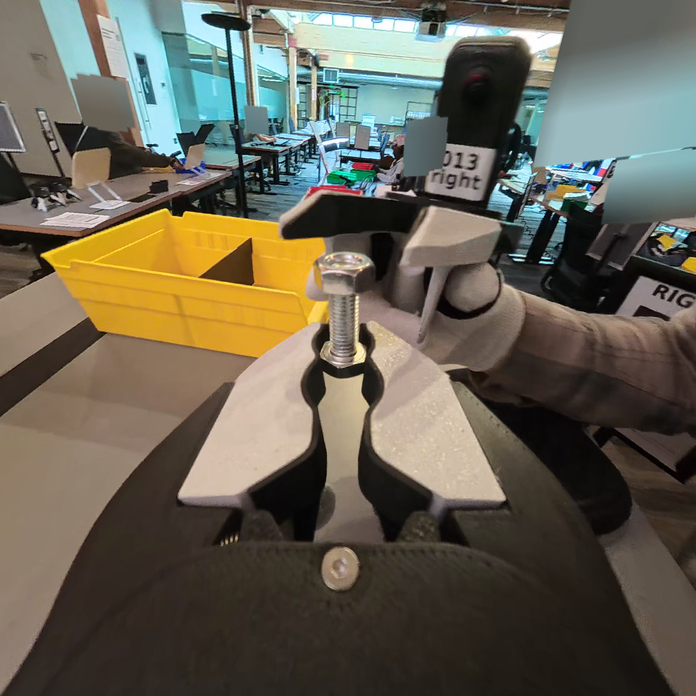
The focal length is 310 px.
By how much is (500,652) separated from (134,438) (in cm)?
31.7

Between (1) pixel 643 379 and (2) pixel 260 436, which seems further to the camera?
(1) pixel 643 379

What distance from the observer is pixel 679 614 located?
0.676ft

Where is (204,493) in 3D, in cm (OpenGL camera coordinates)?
(-3.0, -3.0, -6.2)

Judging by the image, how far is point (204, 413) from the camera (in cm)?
8.2

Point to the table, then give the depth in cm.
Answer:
[92, 423], 28.1 cm

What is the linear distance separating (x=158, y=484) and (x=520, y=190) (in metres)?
4.539

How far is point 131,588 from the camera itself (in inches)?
1.92

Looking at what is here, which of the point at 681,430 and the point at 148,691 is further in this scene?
the point at 681,430

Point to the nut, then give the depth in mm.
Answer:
(342, 359), 108 mm

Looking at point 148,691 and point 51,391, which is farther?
point 51,391

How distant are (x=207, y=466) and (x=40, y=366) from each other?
0.405 meters

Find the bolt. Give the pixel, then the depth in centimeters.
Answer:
[342,307], 9.7 centimeters

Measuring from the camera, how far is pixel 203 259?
1.684 ft

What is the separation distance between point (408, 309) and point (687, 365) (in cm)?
28.5

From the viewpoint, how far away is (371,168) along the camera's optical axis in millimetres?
3962

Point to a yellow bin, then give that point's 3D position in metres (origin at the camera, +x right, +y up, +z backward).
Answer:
(180, 287), at (-0.174, 0.062, -0.316)

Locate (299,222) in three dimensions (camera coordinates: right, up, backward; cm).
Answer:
(-1.7, 4.2, -10.3)

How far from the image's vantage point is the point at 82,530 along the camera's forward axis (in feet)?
0.692

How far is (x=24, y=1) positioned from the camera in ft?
13.659

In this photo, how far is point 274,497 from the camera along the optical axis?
65 millimetres
